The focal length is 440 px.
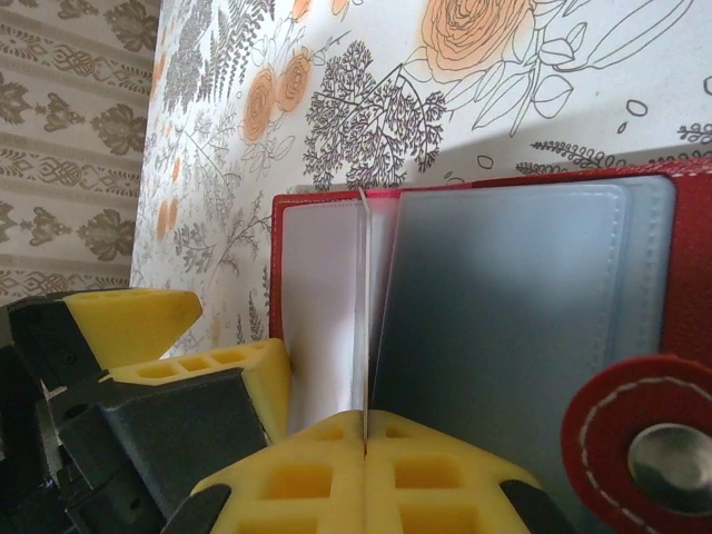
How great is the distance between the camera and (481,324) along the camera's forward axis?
0.089 metres

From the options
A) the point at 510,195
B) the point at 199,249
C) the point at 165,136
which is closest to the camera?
the point at 510,195

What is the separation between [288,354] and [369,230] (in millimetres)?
68

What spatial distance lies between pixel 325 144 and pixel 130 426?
0.119 meters

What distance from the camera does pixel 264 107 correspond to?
22.8 cm

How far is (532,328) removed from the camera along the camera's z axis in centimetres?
7.9

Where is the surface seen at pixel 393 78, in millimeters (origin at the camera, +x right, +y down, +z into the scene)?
(11, -61, 141)

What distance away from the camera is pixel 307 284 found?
152 millimetres

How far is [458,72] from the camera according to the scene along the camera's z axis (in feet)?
0.387

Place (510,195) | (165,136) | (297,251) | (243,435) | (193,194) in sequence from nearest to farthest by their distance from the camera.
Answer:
(510,195) < (243,435) < (297,251) < (193,194) < (165,136)

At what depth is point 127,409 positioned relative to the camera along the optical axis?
10.9 cm

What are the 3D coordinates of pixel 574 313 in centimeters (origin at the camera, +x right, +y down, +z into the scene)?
(3.6, 0.8, 7.2)

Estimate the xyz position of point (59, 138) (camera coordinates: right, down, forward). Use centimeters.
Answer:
(-37.4, -16.0, 53.5)

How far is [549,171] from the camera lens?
0.094m

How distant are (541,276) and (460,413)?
0.114 feet

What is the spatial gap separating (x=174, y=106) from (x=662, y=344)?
44.0 centimetres

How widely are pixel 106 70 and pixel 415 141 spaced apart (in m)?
0.596

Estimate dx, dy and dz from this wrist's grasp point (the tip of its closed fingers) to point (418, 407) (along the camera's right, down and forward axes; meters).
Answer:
(0.013, -0.002, 0.009)

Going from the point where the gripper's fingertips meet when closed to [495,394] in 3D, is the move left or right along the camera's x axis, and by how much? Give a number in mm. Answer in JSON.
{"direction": "right", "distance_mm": 26}

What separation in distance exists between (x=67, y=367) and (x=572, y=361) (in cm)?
22.0

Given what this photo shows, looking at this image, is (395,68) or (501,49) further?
(395,68)

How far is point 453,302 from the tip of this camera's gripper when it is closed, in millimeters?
34

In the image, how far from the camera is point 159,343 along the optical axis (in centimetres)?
23.1

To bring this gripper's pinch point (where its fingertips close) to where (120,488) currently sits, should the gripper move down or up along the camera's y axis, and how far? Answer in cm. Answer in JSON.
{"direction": "down", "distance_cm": 2.4}

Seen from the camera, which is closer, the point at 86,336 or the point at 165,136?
the point at 86,336

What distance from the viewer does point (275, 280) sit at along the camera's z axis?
173 mm

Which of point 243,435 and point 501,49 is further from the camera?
point 243,435
